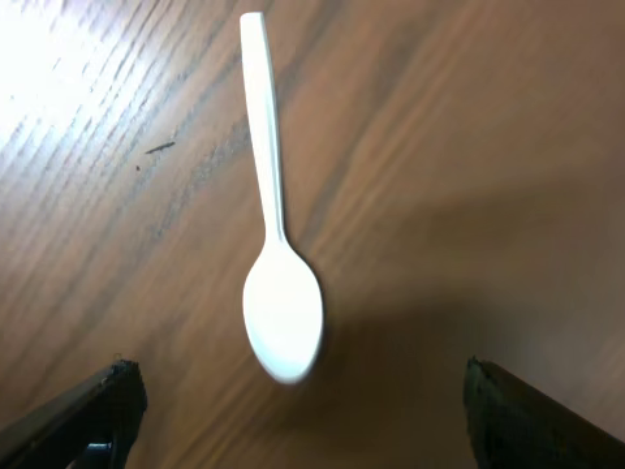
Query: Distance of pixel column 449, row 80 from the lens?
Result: 20 centimetres
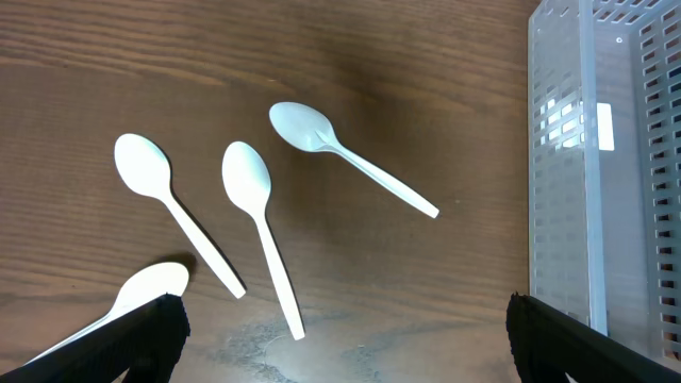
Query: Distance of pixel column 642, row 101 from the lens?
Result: 31 centimetres
